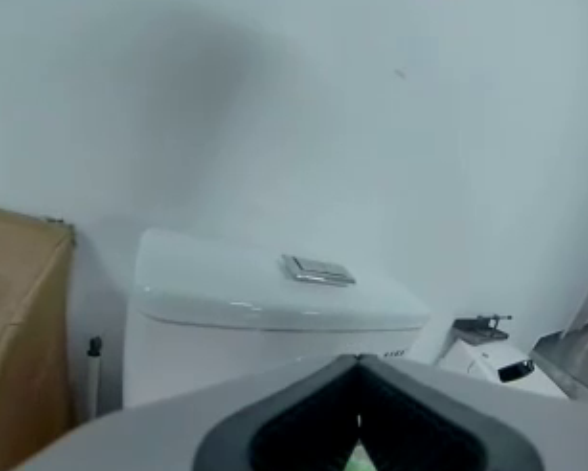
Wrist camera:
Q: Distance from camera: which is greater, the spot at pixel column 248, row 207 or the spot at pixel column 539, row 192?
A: The spot at pixel column 539, row 192
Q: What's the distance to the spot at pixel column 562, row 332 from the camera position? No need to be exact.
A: About 1739 mm
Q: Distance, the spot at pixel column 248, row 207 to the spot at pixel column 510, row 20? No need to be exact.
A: About 727 mm
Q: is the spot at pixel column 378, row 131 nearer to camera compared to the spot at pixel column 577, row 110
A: Yes
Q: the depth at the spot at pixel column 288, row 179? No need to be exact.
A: About 437 mm
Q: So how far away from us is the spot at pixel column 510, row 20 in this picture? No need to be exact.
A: About 450 mm
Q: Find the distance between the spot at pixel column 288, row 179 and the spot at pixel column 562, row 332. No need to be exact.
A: About 2738 mm
